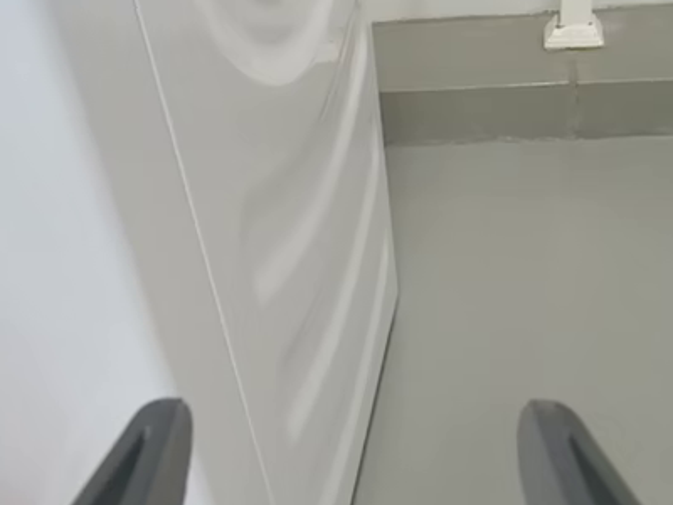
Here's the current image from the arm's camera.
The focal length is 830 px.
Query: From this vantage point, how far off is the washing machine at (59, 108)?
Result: 9.0 inches.
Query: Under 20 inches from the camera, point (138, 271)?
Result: Yes.
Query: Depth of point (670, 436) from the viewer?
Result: 23.5 inches.
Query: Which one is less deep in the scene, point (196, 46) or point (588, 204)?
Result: Point (196, 46).
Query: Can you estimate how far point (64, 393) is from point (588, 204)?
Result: 26.6 inches.
